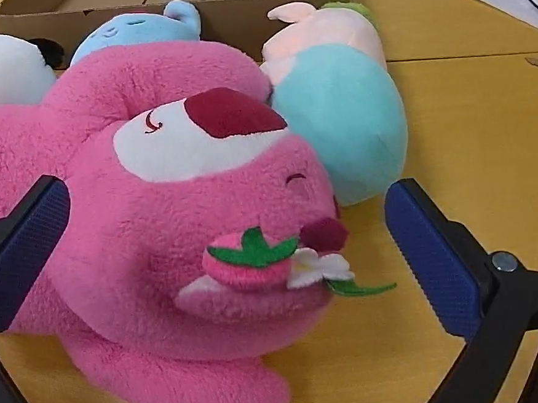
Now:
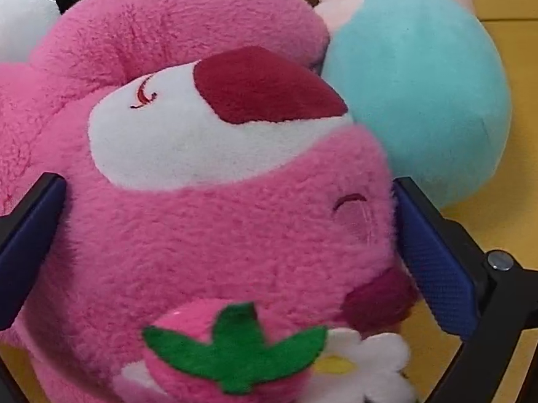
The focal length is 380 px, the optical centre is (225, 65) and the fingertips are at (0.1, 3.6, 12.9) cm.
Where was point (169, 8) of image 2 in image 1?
[158, 65]
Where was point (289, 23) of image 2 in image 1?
[243, 76]
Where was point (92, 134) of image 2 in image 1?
[119, 152]
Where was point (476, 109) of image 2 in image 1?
[383, 133]
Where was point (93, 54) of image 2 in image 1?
[104, 99]
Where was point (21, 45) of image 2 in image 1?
[16, 86]
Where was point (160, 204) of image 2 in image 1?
[183, 188]
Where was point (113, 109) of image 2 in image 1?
[131, 135]
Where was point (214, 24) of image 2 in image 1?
[191, 77]
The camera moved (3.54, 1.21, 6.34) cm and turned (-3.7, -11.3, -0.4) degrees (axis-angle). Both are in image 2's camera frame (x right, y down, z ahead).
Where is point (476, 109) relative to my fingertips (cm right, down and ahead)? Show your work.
Match in image 1: (383, 133)
Lens distortion: too large to triangulate
Depth by eye ≈ 11.1 cm
Right of the camera ≈ 8.7 cm
Down from the camera ≈ 1.5 cm
Offset = (right, down, depth) - fingertips = (8.7, 1.5, 11.1) - (0.1, 3.6, 12.9) = (8.6, -2.1, -1.8) cm
If I closed now, would that point be between the fingertips? no
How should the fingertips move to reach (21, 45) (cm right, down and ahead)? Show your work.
Match in image 1: (16, 86)
Lens distortion: large, but it has little effect on this depth
Without the rotation = (16, 86) rotated by (3.7, 11.3, 0.4) degrees = (105, 60)
Parallax in x = 105 - 21 = 84 px
Pixels from centre = 105 - 225 = -120 px
Depth = (focal length · move right - pixels from centre · move ahead) / parallax = (380 · 3.54 - (-120) · 6.34) / 84 = (1345.2 - (-760.8)) / 84 = 2106 / 84 = 25.1 cm
Right of the camera ≈ -15.1 cm
Down from the camera ≈ -1.5 cm
Offset = (right, down, depth) - fingertips = (-15.1, -1.5, 25.1) - (0.1, 3.6, 12.9) = (-15.2, -5.1, 12.2) cm
If I closed now, would that point be between the fingertips? no
